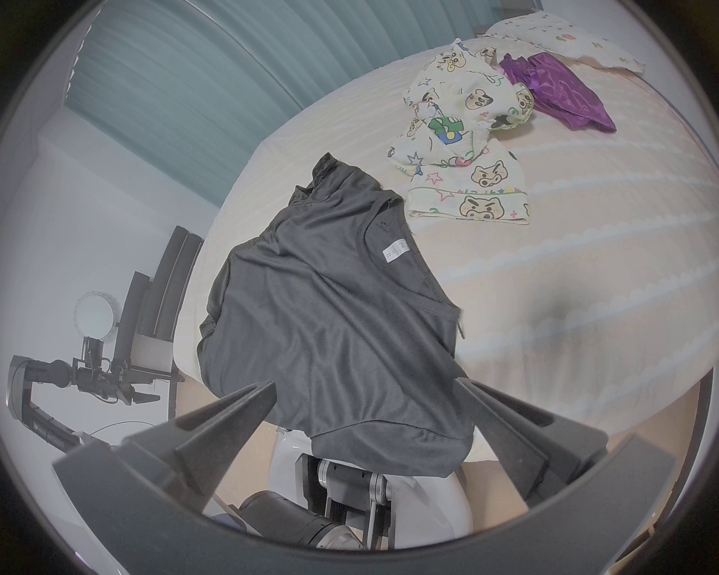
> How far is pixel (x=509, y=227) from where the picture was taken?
Maybe 6.8 in.
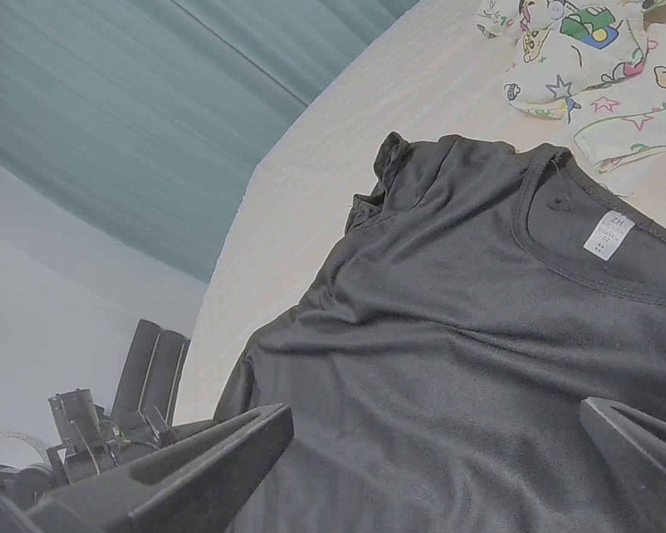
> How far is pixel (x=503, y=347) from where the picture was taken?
Maybe 6.8 in.
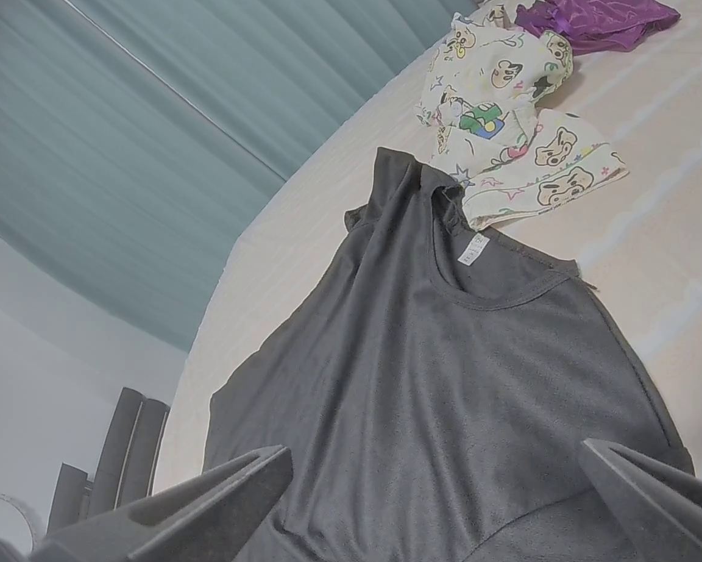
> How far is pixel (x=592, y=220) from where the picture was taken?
Maybe 7.4 in.
